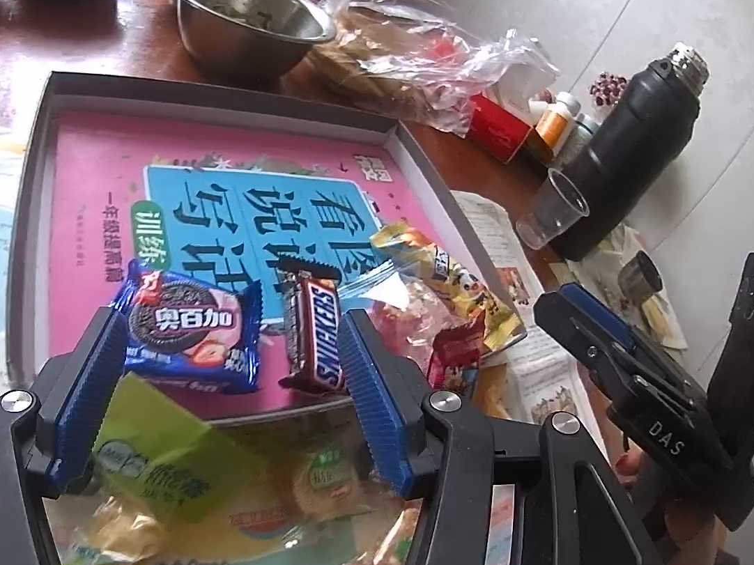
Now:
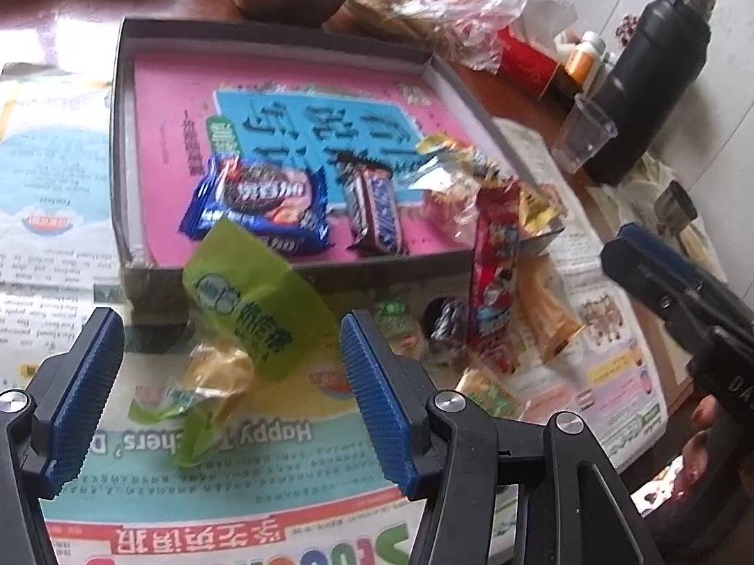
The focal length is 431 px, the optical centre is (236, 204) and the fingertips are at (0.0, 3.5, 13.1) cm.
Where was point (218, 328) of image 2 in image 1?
[124, 491]
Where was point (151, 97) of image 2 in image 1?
[73, 172]
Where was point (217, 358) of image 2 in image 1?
[123, 522]
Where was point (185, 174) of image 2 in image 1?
[100, 280]
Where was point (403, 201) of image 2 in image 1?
[351, 306]
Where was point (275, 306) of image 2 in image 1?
[190, 462]
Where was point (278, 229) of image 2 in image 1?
[198, 372]
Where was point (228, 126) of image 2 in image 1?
[157, 215]
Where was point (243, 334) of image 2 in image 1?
[154, 492]
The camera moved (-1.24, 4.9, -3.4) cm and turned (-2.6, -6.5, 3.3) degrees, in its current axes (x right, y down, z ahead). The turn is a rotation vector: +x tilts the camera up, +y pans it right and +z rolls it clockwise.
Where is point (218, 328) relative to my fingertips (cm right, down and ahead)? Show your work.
Same point in image 1: (124, 491)
Lens distortion: too large to triangulate
Depth ≈ 16.9 cm
Right of the camera = (x - centre x) · depth / focal length = (218 - 236) · 16.9 / 431 = -0.7 cm
Down from the camera = (y - centre y) · depth / focal length = (328 - 204) · 16.9 / 431 = 4.9 cm
Offset = (right, down, depth) - fingertips = (-0.7, 4.9, 16.9) - (0.0, 3.5, 13.1) = (-0.7, 1.4, 3.8) cm
If I closed now, would that point be between the fingertips? no
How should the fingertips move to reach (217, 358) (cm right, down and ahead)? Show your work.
Same point in image 1: (123, 522)
Lens distortion: too large to triangulate
Depth ≈ 16.1 cm
Right of the camera ≈ -0.7 cm
Down from the camera ≈ 6.0 cm
Offset = (right, down, depth) - fingertips = (-0.7, 6.0, 16.1) - (0.0, 3.5, 13.1) = (-0.7, 2.5, 3.0) cm
If I closed now, would that point be between the fingertips? no
